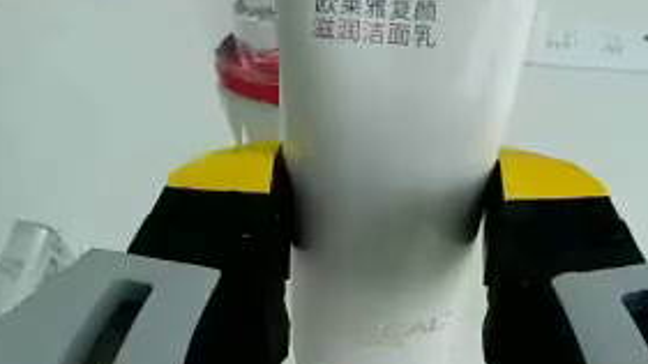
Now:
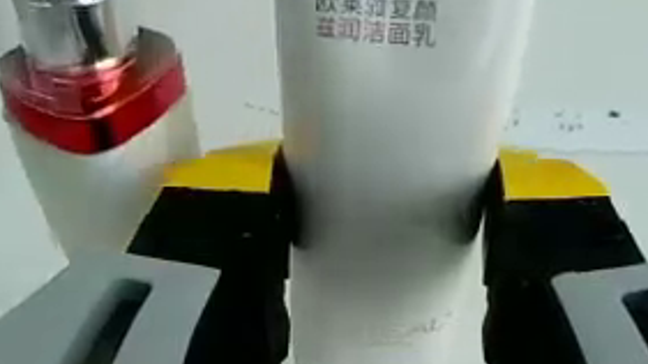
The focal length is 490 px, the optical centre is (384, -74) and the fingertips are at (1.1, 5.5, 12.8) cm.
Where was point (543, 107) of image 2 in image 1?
[587, 28]
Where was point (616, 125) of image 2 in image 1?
out of view
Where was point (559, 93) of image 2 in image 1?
[599, 16]
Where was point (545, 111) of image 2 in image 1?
[589, 33]
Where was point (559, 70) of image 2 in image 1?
out of view
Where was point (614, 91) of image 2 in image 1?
out of view
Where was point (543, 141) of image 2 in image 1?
[587, 61]
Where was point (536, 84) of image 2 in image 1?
[577, 10]
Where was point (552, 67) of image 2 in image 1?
out of view
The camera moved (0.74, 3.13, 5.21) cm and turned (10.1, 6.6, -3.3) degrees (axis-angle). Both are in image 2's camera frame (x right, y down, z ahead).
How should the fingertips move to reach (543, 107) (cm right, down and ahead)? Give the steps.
Same point in image 1: (587, 28)
Lens distortion: too large to triangulate
Depth by eye ≈ 30.2 cm
Right of the camera ≈ 10.7 cm
Down from the camera ≈ 12.2 cm
From the fingertips = (right, down, depth) − fingertips = (10.7, 12.2, 30.2) − (1.1, 5.5, 12.8) = (9.6, 6.7, 17.4) cm
Would closing now pinch that exact spot? no
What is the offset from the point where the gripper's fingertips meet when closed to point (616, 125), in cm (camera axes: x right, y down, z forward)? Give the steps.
Same point in image 1: out of view, so can't triangulate
Depth by eye ≈ 27.5 cm
Right of the camera ≈ 15.2 cm
Down from the camera ≈ 13.0 cm
From the fingertips = (right, down, depth) − fingertips = (15.2, 13.0, 27.5) − (1.1, 5.5, 12.8) = (14.1, 7.5, 14.7) cm
Would closing now pinch that exact spot? no
